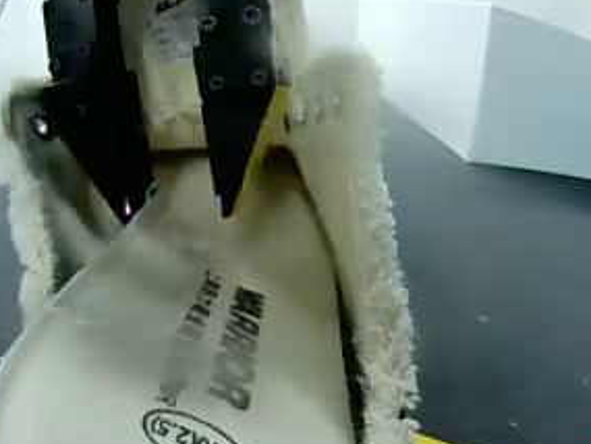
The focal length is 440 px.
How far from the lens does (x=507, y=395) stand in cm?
14.0

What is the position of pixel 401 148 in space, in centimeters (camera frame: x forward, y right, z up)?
(38.0, 9.5, 6.7)

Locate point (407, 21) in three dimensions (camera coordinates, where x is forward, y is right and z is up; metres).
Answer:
(0.465, 0.134, 0.236)

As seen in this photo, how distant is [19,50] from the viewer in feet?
4.035

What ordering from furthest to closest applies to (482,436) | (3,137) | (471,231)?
1. (471,231)
2. (482,436)
3. (3,137)

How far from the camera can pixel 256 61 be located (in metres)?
0.115

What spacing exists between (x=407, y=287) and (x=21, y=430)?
0.559 ft

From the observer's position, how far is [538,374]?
15.0cm

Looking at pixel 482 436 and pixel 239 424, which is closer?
pixel 239 424

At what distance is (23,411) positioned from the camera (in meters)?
0.058

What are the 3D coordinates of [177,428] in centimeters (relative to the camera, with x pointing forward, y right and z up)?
(7.2, -2.1, -3.8)

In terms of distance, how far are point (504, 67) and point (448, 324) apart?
10.25 inches

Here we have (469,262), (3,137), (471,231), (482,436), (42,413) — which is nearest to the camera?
(42,413)

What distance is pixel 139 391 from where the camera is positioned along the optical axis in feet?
0.247

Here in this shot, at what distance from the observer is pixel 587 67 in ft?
1.087

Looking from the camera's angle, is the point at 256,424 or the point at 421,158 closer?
the point at 256,424

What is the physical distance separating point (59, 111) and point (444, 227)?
0.213m

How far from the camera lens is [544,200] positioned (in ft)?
1.041

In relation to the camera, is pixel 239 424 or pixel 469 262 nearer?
pixel 239 424

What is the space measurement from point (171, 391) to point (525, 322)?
16.6 centimetres

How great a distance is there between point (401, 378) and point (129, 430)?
0.052 m

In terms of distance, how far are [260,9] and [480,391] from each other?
14.5 centimetres

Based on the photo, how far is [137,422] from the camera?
0.069m
